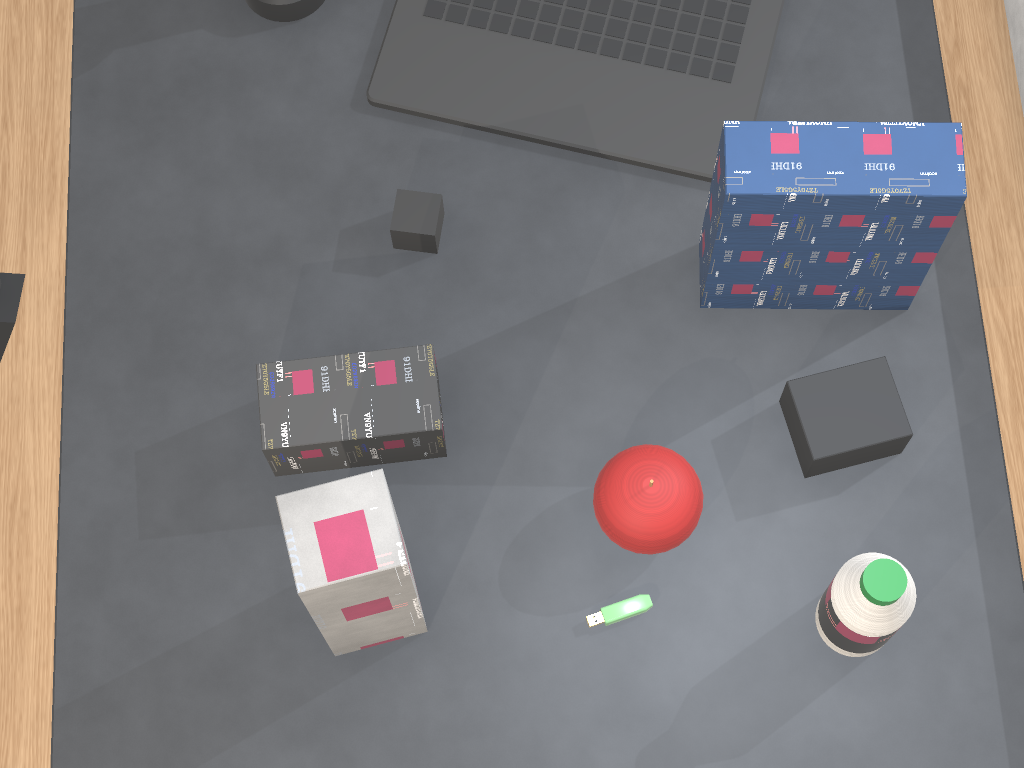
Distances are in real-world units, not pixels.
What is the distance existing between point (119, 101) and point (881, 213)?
64.3 centimetres

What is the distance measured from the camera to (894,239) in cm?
126.6

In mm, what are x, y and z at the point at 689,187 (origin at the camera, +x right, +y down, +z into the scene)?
(144, -160, 1433)

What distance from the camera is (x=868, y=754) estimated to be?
4.199 ft

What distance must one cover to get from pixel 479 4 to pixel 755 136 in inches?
14.15

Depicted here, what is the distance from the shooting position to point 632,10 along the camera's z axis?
147.5cm

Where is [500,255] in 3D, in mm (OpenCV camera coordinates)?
(-9, -103, 1416)

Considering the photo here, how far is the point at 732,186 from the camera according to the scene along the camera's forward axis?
3.945 feet

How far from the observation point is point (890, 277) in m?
1.332

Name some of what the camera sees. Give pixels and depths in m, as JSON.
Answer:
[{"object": "box", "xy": [828, 213], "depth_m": 1.227}, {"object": "cube", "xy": [417, 221], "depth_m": 1.387}]

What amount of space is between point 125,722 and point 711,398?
0.505m

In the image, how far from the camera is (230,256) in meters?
1.419

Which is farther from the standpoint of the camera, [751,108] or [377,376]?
[751,108]

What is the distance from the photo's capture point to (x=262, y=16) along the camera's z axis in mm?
1487

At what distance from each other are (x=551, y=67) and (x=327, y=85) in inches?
7.37

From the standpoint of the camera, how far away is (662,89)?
145.0 centimetres

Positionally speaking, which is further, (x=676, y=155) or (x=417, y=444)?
(x=676, y=155)
